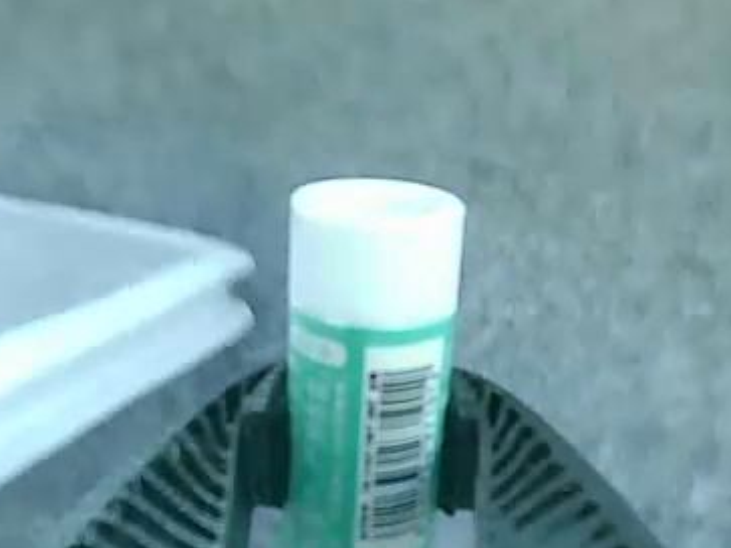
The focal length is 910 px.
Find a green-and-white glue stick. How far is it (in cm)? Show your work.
Position in the image: (375, 246)
Edge pixels: (293, 439), (438, 442)
Apparent size = √((438 - 293)² + (442 - 439)²) = 145 px
Real size ≈ 1.9 cm
Depth = focal length × real size / apparent size = 910 × 1.9 / 145 = 11.9 cm
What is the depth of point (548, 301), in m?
0.242
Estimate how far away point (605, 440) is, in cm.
22.1
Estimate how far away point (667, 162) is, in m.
0.257
